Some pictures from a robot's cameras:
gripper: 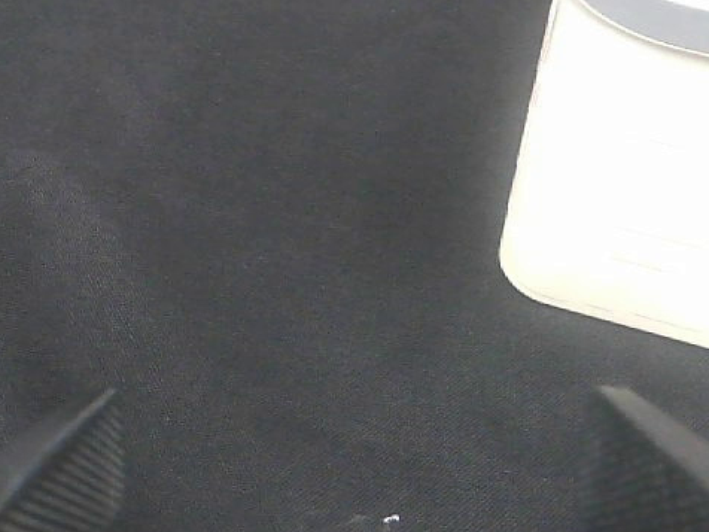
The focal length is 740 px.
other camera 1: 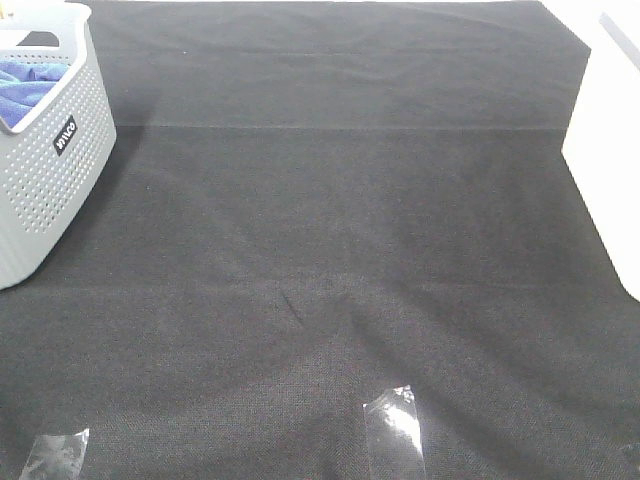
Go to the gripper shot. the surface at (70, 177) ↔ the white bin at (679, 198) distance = 35.6 centimetres
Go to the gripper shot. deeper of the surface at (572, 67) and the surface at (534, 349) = the surface at (534, 349)
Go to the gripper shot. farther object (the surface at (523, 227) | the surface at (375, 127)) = the surface at (375, 127)
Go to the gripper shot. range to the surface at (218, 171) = 48.9 centimetres
